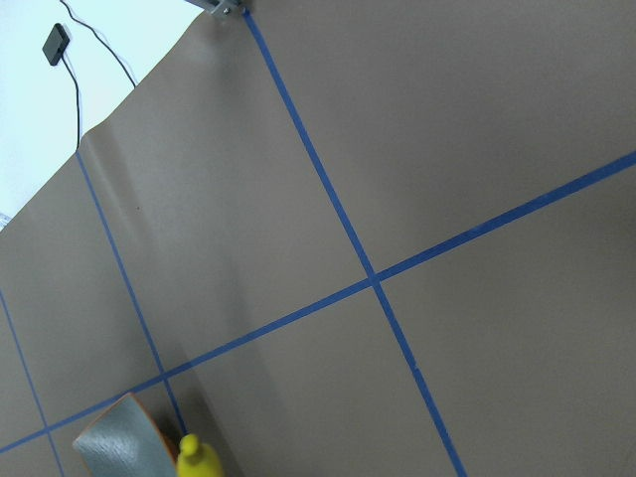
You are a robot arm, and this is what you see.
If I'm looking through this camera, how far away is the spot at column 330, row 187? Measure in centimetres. Around 51.7 centimetres.
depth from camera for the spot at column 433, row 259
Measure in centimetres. Roughly 46.5 centimetres from the viewpoint.
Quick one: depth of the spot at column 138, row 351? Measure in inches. I'd estimate 28.0 inches.
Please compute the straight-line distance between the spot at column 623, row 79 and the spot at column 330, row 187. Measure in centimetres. ~28.6 centimetres
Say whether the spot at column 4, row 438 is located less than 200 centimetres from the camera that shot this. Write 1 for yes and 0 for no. 1
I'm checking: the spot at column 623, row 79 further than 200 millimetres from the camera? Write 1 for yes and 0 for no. 1
